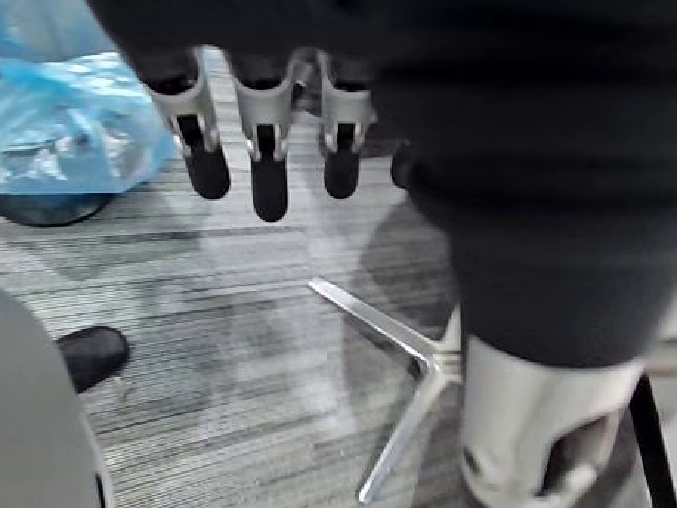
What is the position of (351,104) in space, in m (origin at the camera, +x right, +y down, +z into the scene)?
(0.004, -0.046, 0.144)

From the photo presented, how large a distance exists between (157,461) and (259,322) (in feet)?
0.716

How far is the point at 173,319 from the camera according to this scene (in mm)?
569

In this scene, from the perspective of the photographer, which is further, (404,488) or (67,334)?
(404,488)

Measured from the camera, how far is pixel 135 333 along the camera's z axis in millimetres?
544

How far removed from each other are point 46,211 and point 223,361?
27.8cm

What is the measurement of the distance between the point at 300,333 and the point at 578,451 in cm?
59.5

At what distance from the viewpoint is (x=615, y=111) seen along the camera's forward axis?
4.5 centimetres

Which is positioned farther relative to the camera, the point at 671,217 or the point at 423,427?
the point at 423,427

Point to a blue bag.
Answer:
(8, 117)

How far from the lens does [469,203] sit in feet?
0.174

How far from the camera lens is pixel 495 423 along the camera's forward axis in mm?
65

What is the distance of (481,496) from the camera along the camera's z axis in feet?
0.240

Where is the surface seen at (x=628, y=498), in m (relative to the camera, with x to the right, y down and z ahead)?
(0.554, 0.467, 0.840)

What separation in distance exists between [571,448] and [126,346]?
1.836 ft

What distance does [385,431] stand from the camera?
0.665m

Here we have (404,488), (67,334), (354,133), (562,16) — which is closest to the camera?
(562,16)

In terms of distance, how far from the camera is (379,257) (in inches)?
28.91
